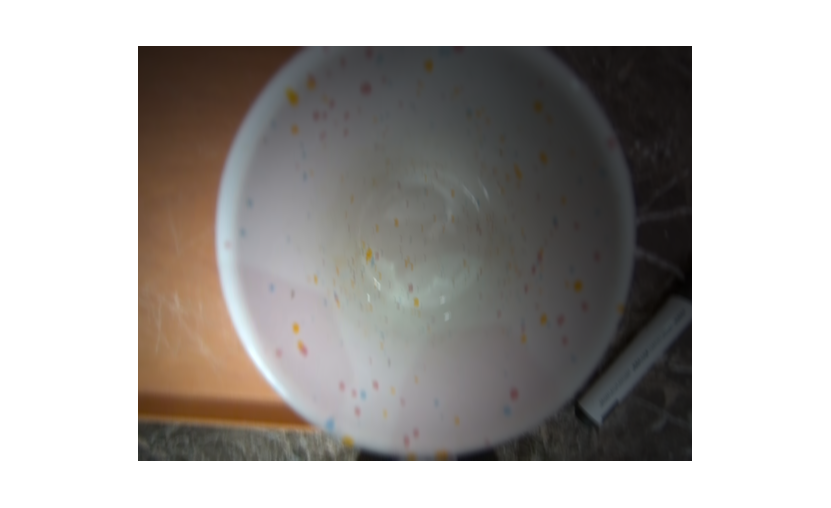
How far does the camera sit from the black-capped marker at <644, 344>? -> approx. 155 millimetres
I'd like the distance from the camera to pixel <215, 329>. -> approx. 150 millimetres
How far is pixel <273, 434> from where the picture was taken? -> approx. 168 millimetres
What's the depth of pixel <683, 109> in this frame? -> approx. 143 millimetres
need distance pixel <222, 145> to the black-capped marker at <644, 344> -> approx. 292 millimetres
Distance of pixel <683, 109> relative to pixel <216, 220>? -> approx. 297 millimetres
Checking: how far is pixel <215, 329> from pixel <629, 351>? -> approx. 278 millimetres
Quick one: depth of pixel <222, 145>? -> approx. 135 millimetres
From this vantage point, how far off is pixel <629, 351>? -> approx. 159 millimetres
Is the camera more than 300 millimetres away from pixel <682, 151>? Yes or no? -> no
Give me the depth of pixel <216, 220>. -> approx. 141 millimetres
